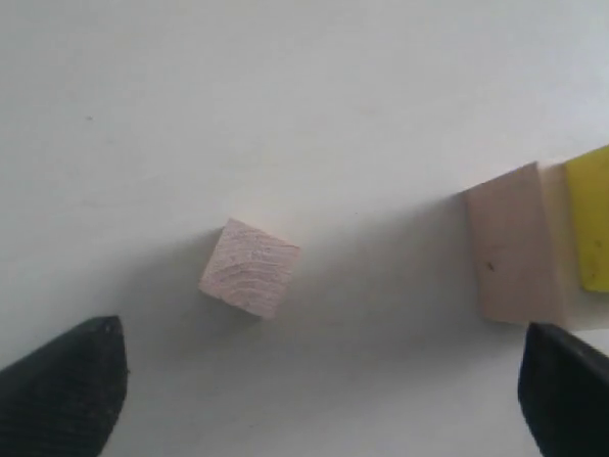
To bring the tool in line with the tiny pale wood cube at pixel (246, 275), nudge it left.
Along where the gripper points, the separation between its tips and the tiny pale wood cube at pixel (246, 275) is 11.3 centimeters.
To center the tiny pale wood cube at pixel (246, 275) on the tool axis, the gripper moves 3.9 centimeters left and 3.5 centimeters down.
